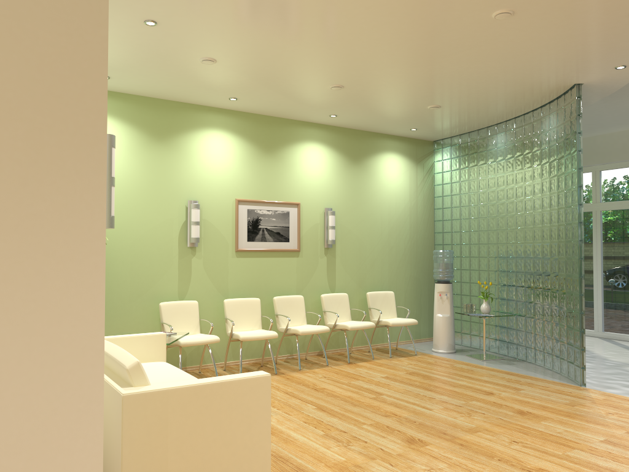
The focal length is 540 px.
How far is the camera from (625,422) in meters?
4.71

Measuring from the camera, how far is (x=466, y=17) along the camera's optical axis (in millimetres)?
4366

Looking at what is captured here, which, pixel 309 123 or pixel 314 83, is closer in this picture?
pixel 314 83

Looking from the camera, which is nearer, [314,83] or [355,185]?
[314,83]

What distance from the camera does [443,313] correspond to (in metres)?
8.02

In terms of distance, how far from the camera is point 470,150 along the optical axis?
8.50m

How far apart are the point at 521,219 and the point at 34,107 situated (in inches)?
259

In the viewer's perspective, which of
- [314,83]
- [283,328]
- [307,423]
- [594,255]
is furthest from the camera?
[594,255]

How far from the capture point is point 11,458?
84.4 inches

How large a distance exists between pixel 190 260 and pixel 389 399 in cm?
299

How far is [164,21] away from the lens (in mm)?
4449

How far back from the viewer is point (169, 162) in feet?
22.0

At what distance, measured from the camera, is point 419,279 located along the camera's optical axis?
353 inches

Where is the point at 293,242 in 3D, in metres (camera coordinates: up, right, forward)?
(-0.09, -0.30, 7.65)

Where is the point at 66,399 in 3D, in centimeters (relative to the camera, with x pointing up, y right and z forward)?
(-68, -103, 226)

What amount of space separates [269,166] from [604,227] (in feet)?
19.8

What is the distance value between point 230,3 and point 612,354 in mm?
7118

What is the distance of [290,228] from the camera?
300 inches

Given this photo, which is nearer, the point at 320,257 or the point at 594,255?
the point at 320,257

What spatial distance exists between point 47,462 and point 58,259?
82 cm

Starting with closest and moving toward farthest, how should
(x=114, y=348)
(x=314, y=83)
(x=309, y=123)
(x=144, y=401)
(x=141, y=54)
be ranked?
(x=144, y=401) → (x=114, y=348) → (x=141, y=54) → (x=314, y=83) → (x=309, y=123)

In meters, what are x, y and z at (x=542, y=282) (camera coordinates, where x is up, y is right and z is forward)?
(-0.59, 2.93, 6.98)

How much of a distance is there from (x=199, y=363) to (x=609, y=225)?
721cm
